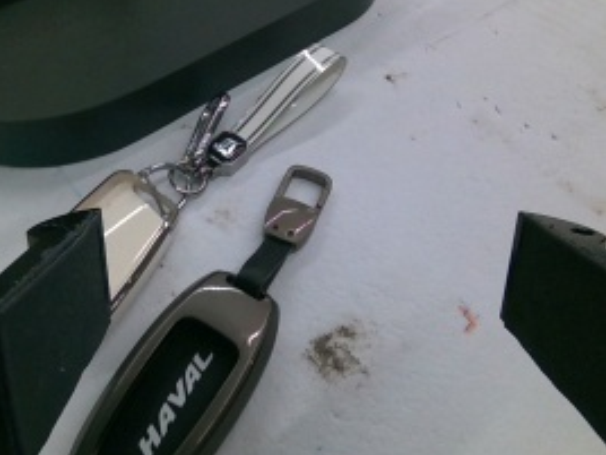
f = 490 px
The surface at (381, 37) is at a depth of 0.289 m.
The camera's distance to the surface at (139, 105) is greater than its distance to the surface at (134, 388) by 0.058 m.
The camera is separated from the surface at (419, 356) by 0.189 m.
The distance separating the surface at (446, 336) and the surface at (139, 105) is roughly 0.160 m.
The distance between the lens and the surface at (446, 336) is 0.195 m.
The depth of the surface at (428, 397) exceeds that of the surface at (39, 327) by 0.112 m.
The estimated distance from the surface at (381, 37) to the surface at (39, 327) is 0.267 m.
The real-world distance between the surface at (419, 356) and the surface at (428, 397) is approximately 0.015 m.
